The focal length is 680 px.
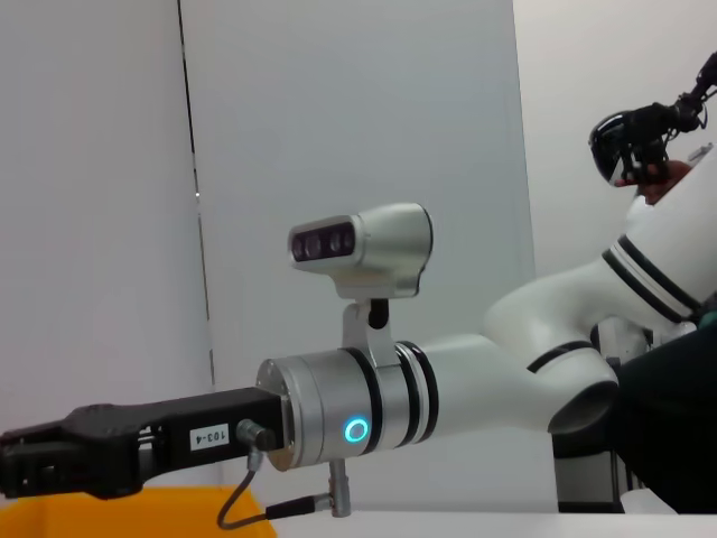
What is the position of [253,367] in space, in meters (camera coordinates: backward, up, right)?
(-0.825, -0.115, -0.118)

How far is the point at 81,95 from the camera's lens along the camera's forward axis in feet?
2.131

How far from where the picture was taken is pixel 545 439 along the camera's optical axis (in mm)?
739

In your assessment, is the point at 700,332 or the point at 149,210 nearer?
the point at 149,210

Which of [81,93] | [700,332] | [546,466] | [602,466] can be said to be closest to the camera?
[81,93]

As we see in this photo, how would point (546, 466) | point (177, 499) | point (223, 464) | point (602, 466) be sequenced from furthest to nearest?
point (602, 466), point (223, 464), point (546, 466), point (177, 499)

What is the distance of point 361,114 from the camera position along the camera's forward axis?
78.4cm

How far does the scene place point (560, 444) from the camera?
2.256 metres

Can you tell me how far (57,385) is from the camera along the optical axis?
58.7 centimetres

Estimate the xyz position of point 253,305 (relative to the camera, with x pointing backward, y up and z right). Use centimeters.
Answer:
(-82.3, -4.0, -11.7)

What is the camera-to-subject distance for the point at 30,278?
568 millimetres

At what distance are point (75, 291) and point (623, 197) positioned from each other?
231.4 cm

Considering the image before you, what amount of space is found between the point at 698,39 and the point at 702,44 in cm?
2.2

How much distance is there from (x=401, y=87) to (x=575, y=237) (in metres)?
2.010

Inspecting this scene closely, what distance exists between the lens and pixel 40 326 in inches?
22.63

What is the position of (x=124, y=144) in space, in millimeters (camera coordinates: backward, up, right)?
(-709, 132, -233)

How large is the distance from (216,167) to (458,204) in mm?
297

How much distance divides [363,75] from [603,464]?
1.976 meters

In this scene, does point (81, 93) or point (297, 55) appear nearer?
point (81, 93)

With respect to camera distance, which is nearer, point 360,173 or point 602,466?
point 360,173

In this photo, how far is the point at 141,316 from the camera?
0.711 m

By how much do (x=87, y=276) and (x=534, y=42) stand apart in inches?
87.68

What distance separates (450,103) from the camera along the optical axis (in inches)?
29.79
